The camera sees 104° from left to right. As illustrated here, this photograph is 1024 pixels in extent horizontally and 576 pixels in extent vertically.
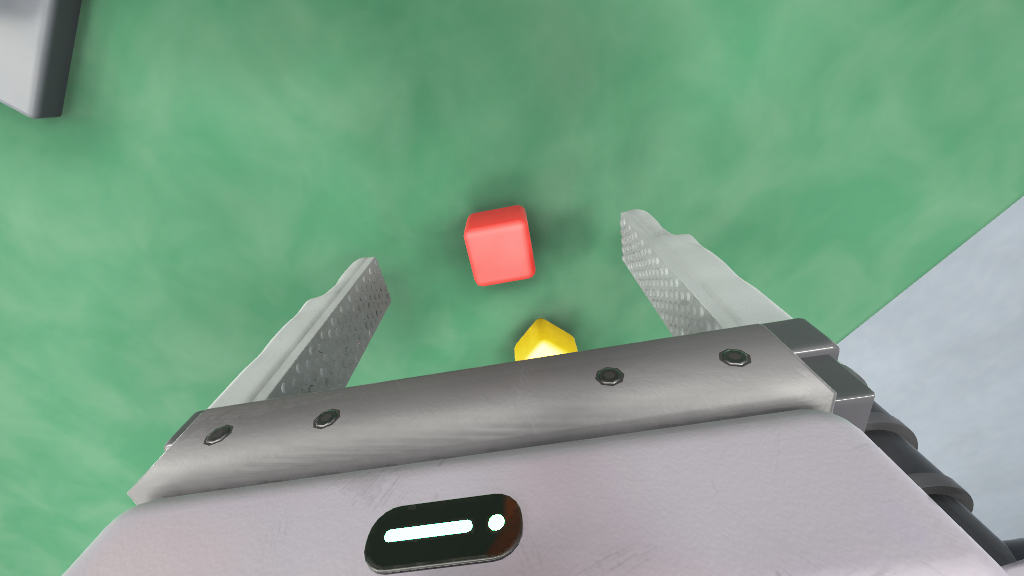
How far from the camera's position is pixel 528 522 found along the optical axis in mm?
47

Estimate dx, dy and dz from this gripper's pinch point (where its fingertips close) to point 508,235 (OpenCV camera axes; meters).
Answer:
(0.004, -0.010, -0.004)

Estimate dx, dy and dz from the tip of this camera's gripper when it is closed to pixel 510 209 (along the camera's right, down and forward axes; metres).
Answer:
(0.005, -0.025, 0.011)

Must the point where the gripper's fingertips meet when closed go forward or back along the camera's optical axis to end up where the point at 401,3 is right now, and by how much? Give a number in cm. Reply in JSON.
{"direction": "back", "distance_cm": 2.0}

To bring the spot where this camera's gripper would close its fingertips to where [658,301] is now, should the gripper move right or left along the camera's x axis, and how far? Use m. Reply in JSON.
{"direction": "right", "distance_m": 0.056}

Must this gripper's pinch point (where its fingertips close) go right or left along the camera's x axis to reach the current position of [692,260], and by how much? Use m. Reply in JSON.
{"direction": "right", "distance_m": 0.060}

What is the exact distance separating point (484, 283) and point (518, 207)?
0.135 feet

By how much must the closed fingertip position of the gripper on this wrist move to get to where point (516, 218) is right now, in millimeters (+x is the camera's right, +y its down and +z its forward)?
(7, -18, -3)

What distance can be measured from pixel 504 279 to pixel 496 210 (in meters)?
0.036

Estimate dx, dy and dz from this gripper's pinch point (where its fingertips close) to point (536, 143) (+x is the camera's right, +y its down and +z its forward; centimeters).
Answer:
(1.7, -5.5, 0.6)

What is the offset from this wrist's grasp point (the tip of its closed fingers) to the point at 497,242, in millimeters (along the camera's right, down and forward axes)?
(-1, -7, -3)

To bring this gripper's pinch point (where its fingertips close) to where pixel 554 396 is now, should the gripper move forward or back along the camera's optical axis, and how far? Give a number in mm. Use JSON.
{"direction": "back", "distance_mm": 119}

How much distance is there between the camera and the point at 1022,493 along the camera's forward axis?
153.3cm

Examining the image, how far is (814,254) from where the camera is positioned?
8.71 inches

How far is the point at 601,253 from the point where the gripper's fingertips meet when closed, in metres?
0.064

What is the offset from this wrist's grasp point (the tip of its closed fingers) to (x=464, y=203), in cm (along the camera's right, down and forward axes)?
(-1.9, -2.9, 1.9)

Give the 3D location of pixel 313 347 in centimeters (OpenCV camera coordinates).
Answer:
(-6.1, 1.8, 12.3)

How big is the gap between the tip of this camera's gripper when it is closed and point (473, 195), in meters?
0.040

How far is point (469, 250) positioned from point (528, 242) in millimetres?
27

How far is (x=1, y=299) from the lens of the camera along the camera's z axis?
223 mm
